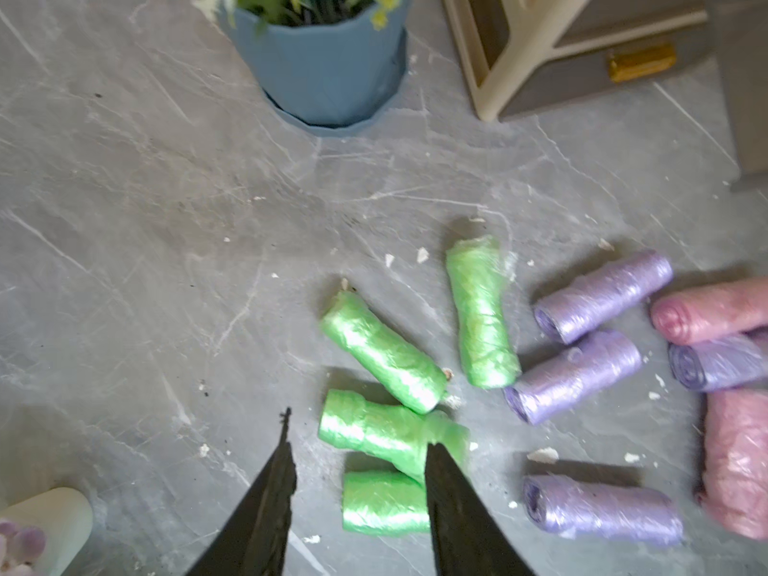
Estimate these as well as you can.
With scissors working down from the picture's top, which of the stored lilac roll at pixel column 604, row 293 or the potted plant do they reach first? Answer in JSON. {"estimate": "the potted plant"}
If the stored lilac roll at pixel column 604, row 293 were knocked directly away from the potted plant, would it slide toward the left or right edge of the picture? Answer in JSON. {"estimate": "right"}
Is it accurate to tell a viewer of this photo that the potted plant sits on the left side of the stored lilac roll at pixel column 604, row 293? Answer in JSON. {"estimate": "yes"}
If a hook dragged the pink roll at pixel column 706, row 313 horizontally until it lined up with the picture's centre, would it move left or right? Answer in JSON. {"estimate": "left"}
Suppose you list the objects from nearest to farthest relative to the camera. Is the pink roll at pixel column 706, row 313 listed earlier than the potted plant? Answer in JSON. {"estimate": "no"}
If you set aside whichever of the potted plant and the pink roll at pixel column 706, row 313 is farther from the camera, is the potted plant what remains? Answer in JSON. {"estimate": "yes"}
